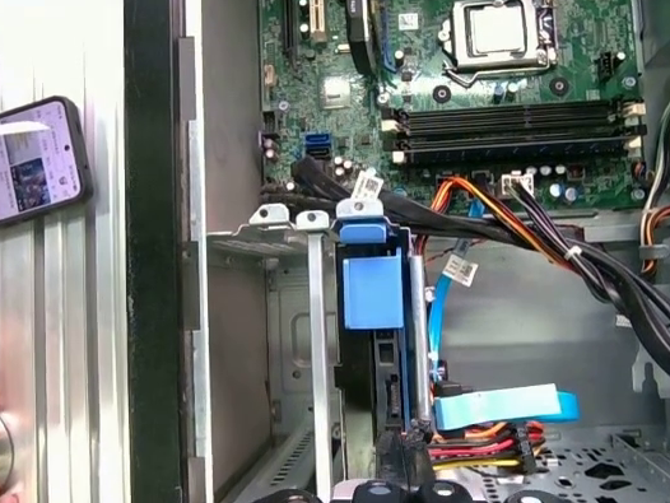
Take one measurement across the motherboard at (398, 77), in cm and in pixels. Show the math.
Real size ~ 24.4 cm
Edge pixels: (263, 77), (638, 77)
Size in pixels = 638 - 263 = 375 px
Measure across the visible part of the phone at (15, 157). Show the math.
Real size ~ 8.0 cm
Edge pixels: (3, 113), (33, 217)
Size in pixels = sqrt((33 - 3)**2 + (217 - 113)**2) = 108 px
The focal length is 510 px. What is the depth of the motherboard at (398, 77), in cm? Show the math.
Depth = focal length * real size / size in pixels = 510 * 24.4 / 375 = 33.2 cm
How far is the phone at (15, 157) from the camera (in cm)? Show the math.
Depth = focal length * real size / size in pixels = 510 * 8.0 / 108 = 37.8 cm
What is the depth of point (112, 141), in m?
0.362
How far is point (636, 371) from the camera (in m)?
0.268
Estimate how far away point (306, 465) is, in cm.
25.4
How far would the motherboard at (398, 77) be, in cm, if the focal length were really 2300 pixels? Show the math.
Depth = focal length * real size / size in pixels = 2300 * 24.4 / 375 = 149.7 cm
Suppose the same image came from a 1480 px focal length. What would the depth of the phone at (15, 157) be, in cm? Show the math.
Depth = focal length * real size / size in pixels = 1480 * 8.0 / 108 = 109.6 cm
